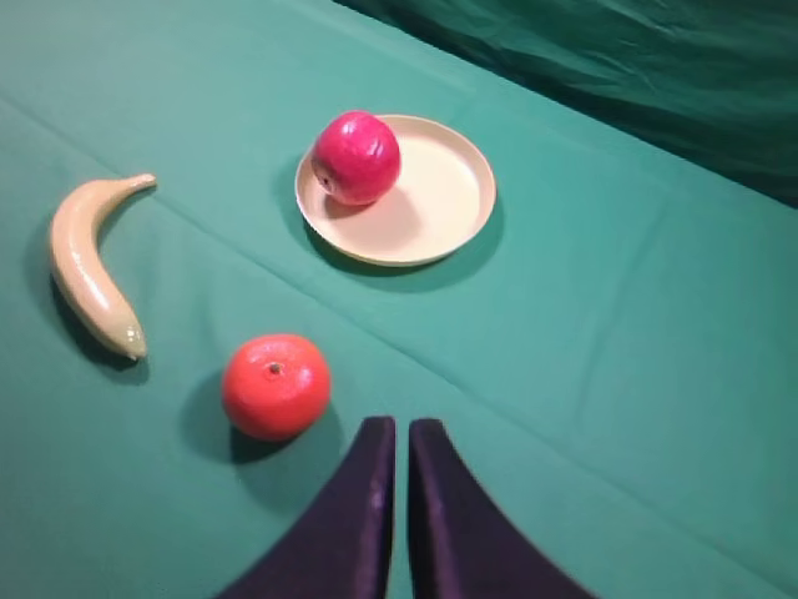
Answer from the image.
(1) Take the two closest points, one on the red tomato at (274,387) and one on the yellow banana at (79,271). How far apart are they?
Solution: 8 cm
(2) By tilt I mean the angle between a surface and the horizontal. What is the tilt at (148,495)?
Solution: 0°
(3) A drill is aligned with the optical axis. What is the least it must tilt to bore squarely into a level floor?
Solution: 33°
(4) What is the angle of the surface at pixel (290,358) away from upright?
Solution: 75°
